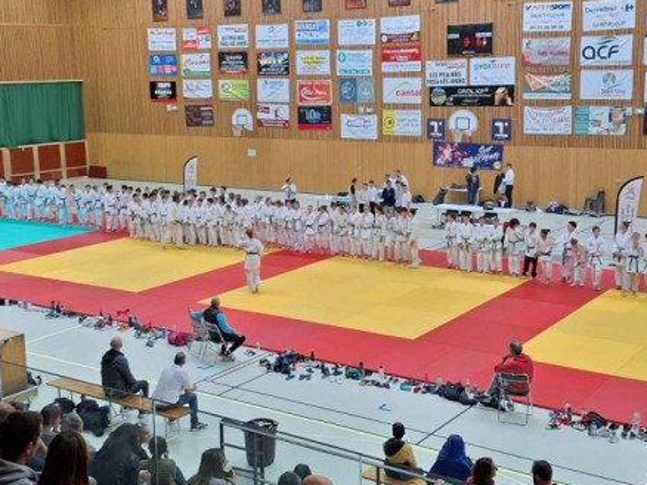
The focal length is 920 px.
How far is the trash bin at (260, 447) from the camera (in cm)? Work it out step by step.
Edge pixels: (262, 417), (258, 470)
Actual size: about 39.0 cm
Size in pixels = sqrt((262 - 258)^2 + (470 - 417)^2) = 53 px
Distance from the camera = focal length * actual size / size in pixels = 920 * 39.0 / 53 = 677.0 cm
